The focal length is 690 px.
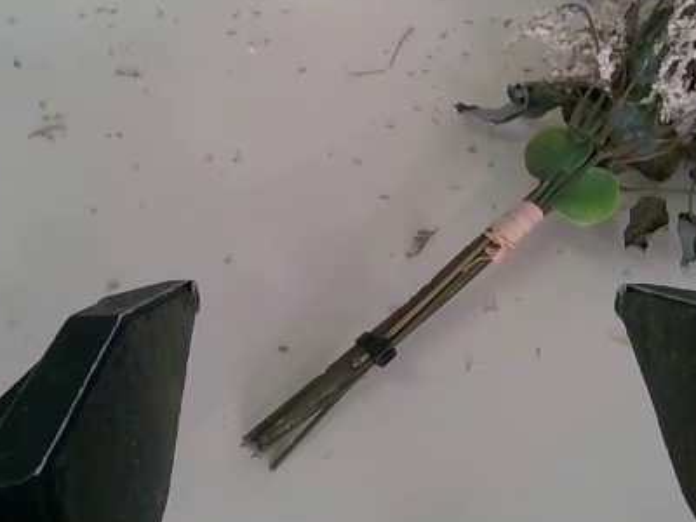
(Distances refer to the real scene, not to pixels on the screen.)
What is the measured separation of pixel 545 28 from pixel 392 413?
18.1 cm

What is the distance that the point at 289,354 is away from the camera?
0.25m

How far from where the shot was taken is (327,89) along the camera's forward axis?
0.32 meters

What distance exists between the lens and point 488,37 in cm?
36.3

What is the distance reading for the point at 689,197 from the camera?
32.5 centimetres

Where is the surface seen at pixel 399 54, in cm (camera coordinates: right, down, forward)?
(2.6, -10.5, 34.4)

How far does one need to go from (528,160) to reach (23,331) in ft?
0.68

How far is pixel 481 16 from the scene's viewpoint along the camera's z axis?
0.37 metres

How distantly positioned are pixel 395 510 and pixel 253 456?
0.169 ft

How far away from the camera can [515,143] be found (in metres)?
0.33

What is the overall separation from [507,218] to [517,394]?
0.225 ft

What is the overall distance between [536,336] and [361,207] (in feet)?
0.29

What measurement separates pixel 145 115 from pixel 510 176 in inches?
6.54

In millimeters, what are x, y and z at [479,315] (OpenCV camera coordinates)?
(53, 22, 278)

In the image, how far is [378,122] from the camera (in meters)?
0.32

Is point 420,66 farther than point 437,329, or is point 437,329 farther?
point 420,66

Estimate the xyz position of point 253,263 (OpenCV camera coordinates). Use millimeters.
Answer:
(-37, 1, 270)

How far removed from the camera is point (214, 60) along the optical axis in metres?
0.32

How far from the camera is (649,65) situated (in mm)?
270

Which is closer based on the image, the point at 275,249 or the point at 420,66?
the point at 275,249
